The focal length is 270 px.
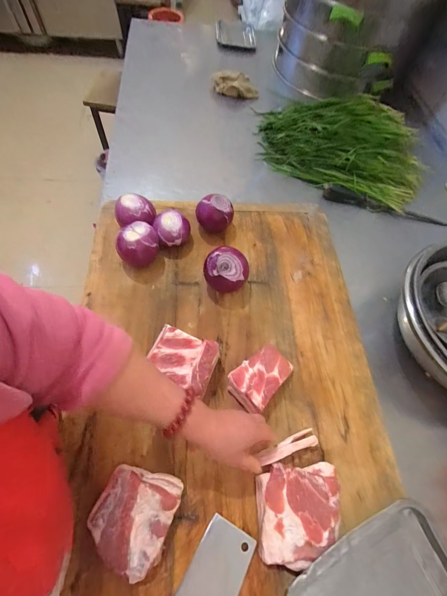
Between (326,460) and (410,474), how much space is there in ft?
1.232

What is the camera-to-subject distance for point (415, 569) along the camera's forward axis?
1.306 feet

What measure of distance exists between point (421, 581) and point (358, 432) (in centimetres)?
20.1

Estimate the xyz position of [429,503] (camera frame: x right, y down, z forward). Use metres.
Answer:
(0.472, 0.472, 0.622)

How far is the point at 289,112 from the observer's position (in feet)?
2.989

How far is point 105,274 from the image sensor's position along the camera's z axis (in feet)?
1.913

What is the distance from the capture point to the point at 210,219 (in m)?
0.607

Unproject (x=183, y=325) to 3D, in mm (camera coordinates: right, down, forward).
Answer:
(-83, 57, 558)

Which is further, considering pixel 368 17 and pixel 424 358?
pixel 368 17

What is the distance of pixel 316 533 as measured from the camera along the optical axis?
0.388 metres

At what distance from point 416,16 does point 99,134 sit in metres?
1.876

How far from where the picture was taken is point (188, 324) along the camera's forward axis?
0.561 meters

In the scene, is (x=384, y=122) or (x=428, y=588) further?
(x=384, y=122)

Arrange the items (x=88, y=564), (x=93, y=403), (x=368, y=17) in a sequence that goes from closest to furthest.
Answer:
(x=93, y=403) → (x=88, y=564) → (x=368, y=17)

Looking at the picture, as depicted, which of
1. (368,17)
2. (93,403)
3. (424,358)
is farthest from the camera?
(368,17)

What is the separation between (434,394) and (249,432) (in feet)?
1.735

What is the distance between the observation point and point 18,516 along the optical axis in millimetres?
188

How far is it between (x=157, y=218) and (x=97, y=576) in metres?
0.598

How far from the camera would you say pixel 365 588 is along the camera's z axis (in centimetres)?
38.3

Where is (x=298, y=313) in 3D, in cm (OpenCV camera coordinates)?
(16.2, 3.3, 58.3)

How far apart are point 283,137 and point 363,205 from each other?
33.6 centimetres

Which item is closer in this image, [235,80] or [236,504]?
[236,504]

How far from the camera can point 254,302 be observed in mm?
590
